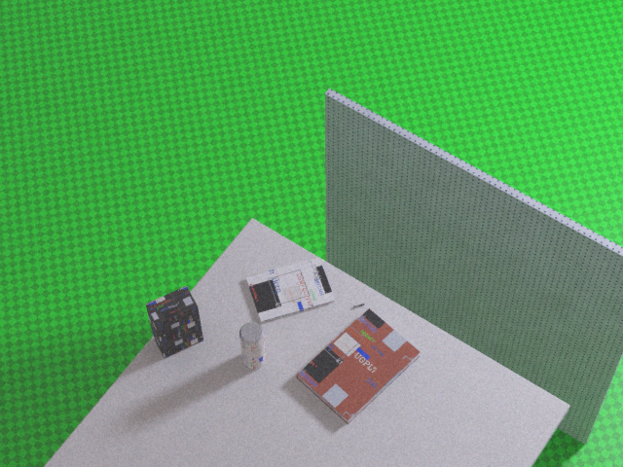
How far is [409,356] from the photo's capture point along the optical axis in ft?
10.173

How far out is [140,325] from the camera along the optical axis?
13.565 ft

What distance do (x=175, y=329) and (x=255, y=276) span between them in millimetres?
271

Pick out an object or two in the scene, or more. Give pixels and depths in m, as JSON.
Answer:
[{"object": "can", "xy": [252, 345], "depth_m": 3.009}, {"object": "book", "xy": [358, 366], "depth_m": 3.090}]

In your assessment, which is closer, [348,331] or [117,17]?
[348,331]

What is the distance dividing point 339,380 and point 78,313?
4.360ft

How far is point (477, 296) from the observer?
3.651 metres

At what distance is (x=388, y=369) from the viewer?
308.5 cm

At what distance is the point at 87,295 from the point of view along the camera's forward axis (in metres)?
4.190

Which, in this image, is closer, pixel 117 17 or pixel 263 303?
pixel 263 303

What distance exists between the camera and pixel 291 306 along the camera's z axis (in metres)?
3.183

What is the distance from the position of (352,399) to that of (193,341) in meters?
0.386

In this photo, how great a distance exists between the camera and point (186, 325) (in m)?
3.054

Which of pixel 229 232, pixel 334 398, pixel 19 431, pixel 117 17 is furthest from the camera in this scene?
pixel 117 17

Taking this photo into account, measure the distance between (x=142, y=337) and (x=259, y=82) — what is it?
3.288 ft

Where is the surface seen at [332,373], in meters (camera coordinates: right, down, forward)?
(0.047, 0.311, 3.082)

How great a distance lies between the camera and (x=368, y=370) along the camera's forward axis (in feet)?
10.119

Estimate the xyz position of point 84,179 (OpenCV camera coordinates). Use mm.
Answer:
(-723, -172, 4410)
